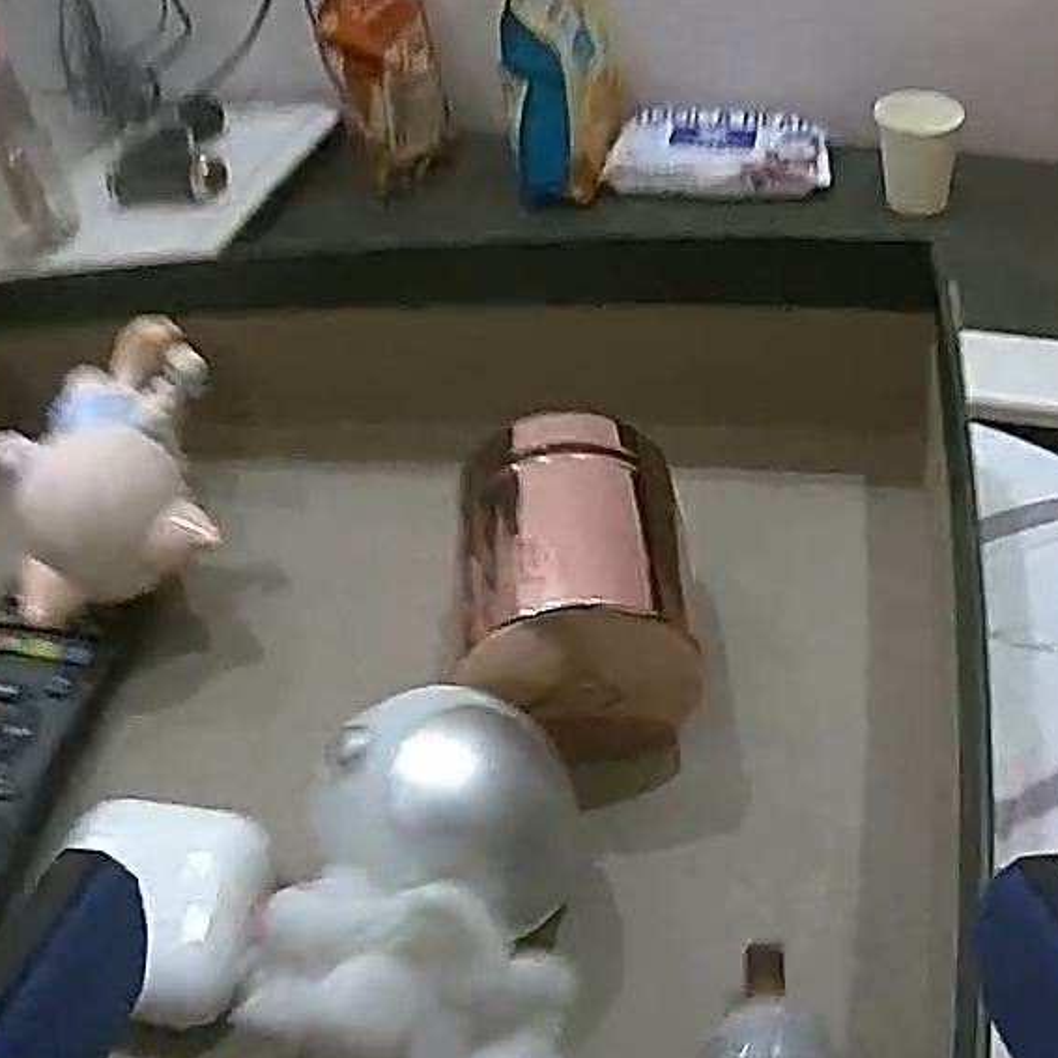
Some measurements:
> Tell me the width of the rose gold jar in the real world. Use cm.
I'd estimate 4.1 cm.
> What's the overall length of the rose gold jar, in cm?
That's around 6.6 cm.
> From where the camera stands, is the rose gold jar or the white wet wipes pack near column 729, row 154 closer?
Going with the rose gold jar.
